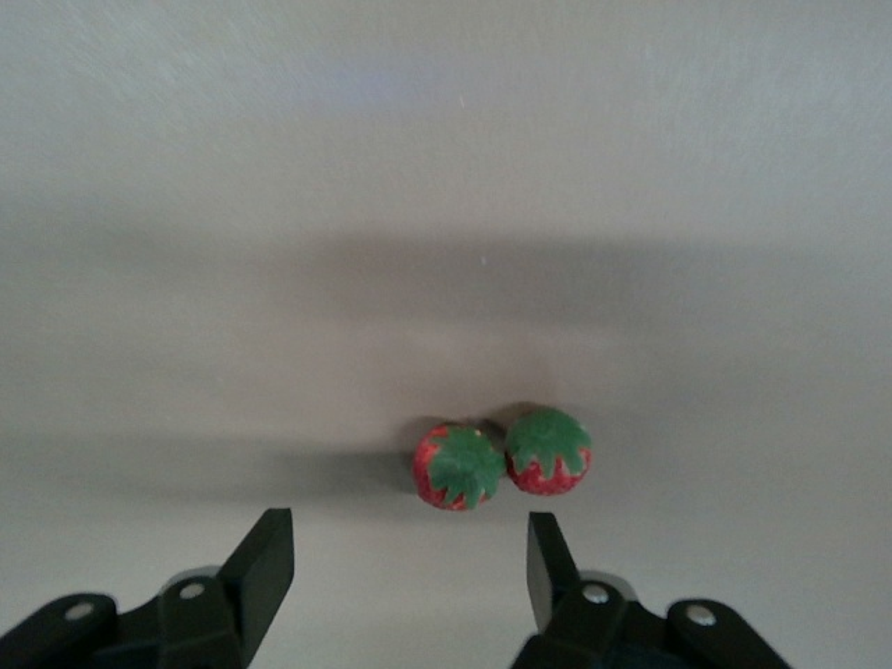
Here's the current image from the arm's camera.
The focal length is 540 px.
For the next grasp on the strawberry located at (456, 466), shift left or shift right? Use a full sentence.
Measured against the claw, the strawberry located at (456, 466) lies right.
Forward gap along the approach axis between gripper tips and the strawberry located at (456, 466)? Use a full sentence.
The along-axis distance from the fingertips to the strawberry located at (456, 466) works out to 2.0cm.
